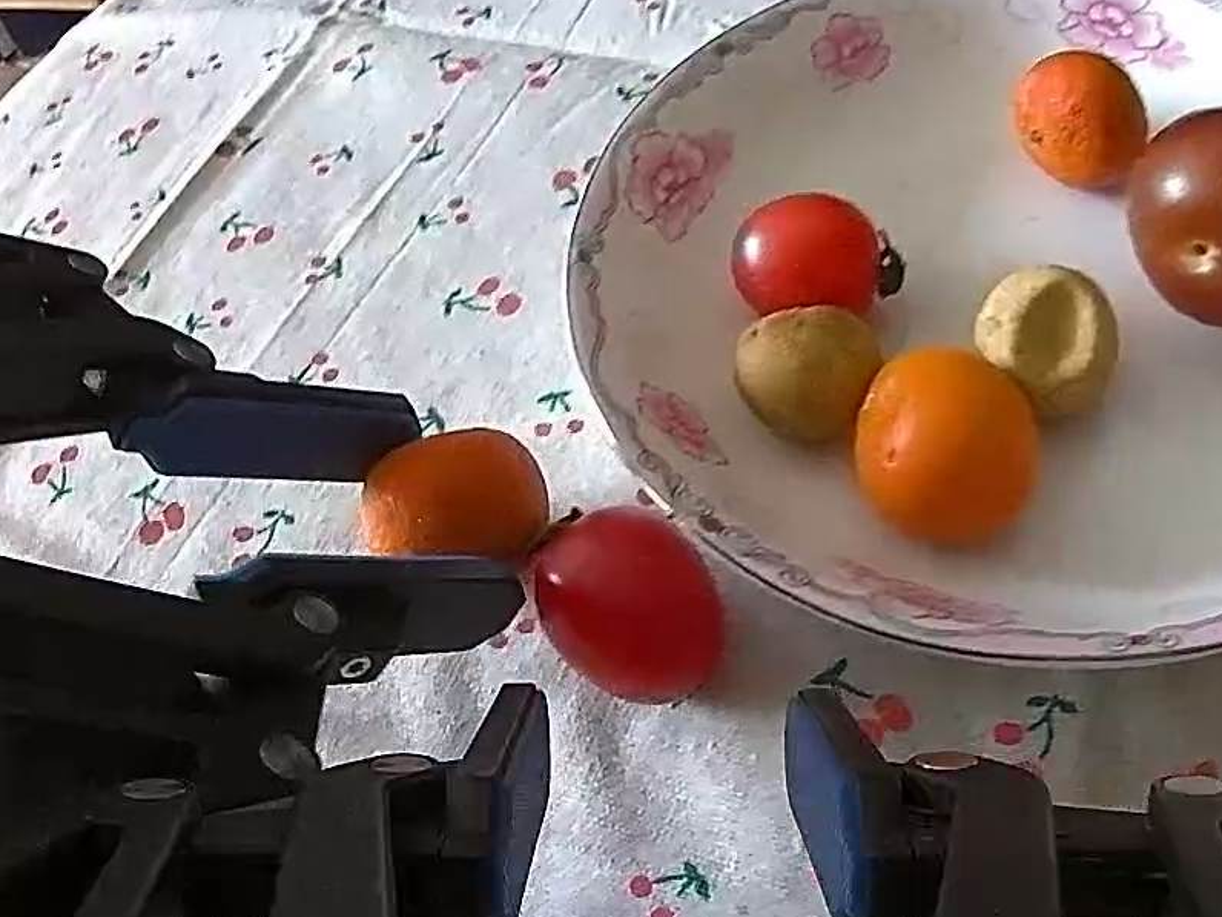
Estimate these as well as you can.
Is the small orange fruit located at 949,432 less than 0.016 m in width? -> no
The large dark red fruit located at 1221,197 stays put; if you carried the small orange fruit located at 949,432 there, would you move it right or left across the image? -> right
Determine whether the small red tomato located at 625,592 is down or up from the large dark red fruit located at 1221,197 in the image. -> down
